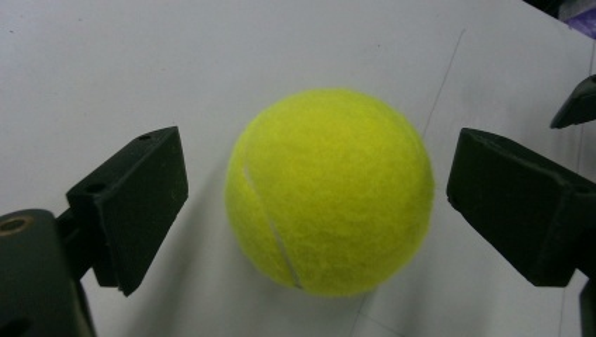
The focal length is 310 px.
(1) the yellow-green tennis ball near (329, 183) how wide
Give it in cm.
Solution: Around 5.8 cm across.
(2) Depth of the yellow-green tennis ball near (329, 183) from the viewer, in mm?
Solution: I'd estimate 72 mm.
